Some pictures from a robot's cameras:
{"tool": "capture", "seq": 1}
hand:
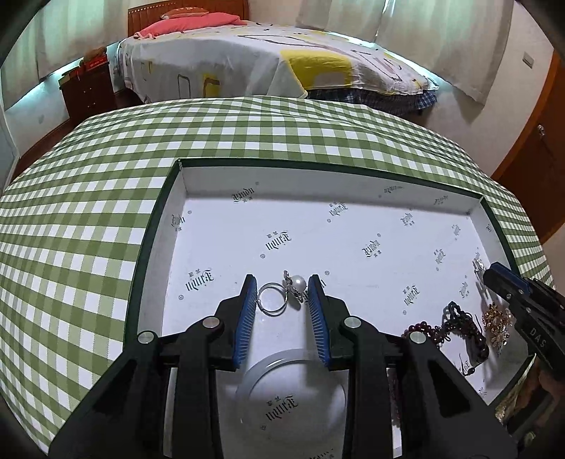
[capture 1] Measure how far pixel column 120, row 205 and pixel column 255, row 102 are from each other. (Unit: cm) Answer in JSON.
{"answer_cm": 24.5}

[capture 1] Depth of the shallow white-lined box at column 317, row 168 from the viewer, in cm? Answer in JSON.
{"answer_cm": 15.5}

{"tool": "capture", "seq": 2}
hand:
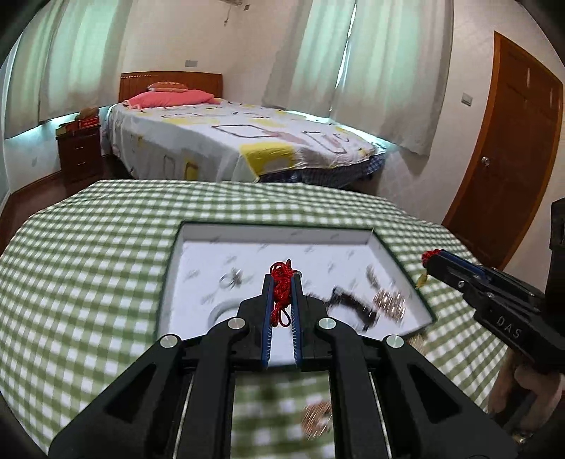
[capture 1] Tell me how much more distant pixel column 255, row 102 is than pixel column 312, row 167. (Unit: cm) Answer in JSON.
{"answer_cm": 13.7}

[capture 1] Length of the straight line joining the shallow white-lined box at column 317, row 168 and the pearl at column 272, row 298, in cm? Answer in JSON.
{"answer_cm": 9.6}

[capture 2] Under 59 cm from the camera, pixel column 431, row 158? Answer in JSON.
{"answer": false}

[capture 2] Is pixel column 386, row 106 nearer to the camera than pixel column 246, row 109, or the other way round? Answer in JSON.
{"answer": "pixel column 386, row 106"}

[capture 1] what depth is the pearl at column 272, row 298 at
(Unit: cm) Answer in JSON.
{"answer_cm": 12.6}

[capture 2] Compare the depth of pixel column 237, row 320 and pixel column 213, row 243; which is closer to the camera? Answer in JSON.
{"answer": "pixel column 237, row 320"}

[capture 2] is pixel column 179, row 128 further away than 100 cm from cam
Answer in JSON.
{"answer": false}

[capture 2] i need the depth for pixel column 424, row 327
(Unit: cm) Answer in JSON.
{"answer_cm": 20.8}

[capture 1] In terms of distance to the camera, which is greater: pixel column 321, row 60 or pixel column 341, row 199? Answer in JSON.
{"answer": "pixel column 321, row 60"}

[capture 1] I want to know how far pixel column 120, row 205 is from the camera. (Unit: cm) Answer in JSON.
{"answer_cm": 14.9}

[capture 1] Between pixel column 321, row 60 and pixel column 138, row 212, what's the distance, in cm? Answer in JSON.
{"answer_cm": 42.6}

